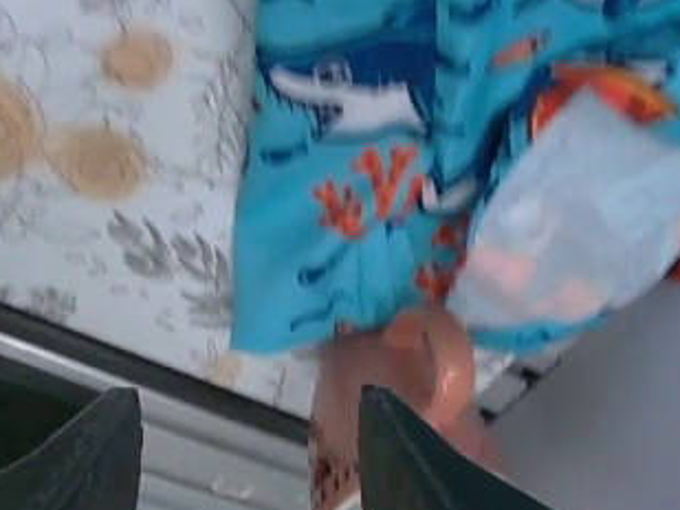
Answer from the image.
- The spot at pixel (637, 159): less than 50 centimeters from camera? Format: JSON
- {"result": true}
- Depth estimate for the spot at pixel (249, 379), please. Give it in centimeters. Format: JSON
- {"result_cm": 35.3}
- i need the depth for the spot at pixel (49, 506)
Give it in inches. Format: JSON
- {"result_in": 3.4}
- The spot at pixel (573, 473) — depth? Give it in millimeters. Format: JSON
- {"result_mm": 393}
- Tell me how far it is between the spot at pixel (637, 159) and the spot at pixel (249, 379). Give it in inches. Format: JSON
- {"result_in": 6.6}
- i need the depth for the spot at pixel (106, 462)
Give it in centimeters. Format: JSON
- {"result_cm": 10.8}
